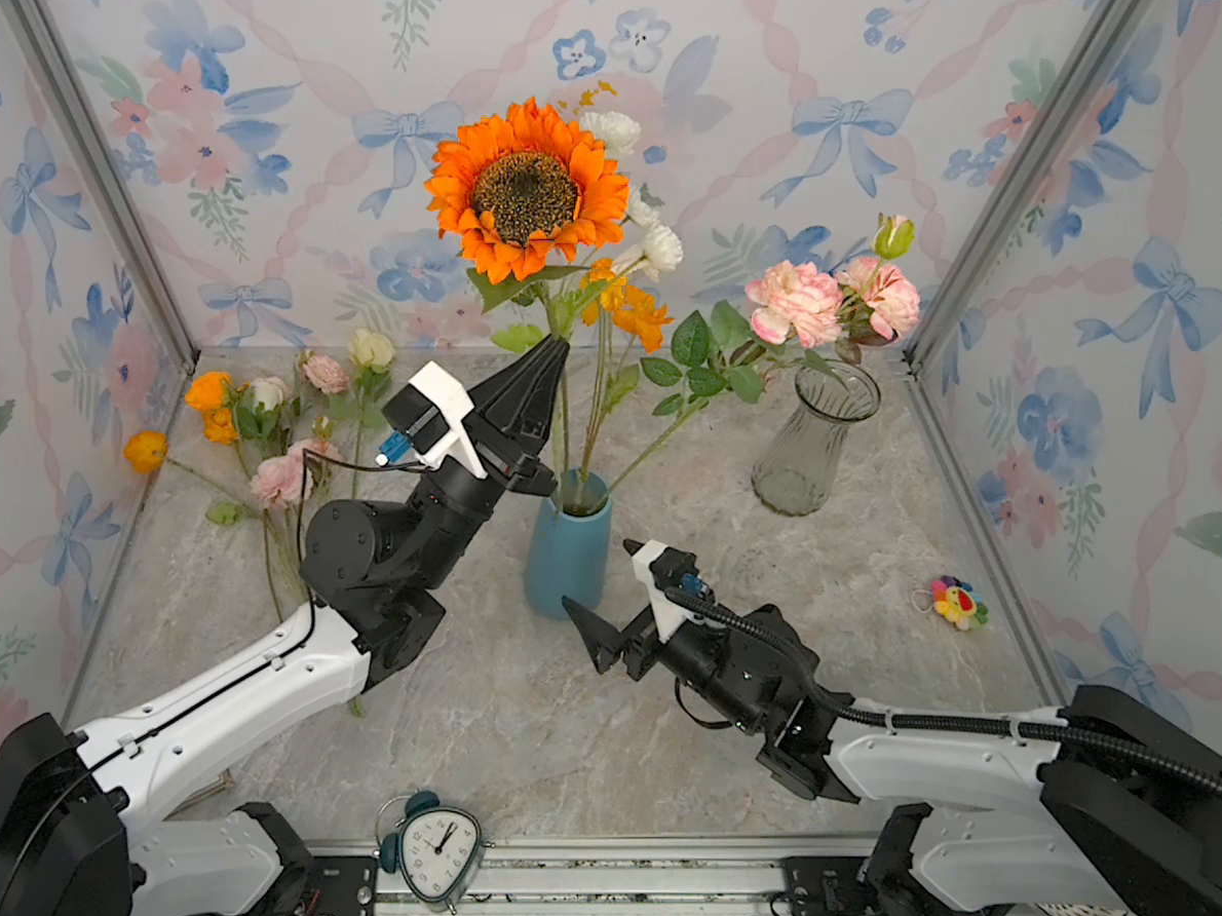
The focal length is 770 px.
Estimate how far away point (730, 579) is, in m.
0.99
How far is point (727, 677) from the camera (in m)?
0.65
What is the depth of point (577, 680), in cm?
90.0
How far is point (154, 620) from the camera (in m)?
0.95
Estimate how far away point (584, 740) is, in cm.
85.8
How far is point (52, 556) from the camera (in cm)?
91.6
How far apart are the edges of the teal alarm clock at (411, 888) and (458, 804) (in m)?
0.09
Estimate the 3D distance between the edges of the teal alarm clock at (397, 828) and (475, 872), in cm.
8.6
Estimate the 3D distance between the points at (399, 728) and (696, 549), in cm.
43.8
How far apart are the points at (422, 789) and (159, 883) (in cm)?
34.3
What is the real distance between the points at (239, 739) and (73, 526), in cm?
62.6
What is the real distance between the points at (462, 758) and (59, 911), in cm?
49.8
